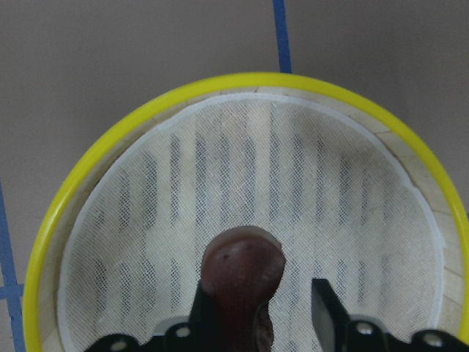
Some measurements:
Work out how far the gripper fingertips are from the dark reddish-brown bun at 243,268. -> 3.5 centimetres.
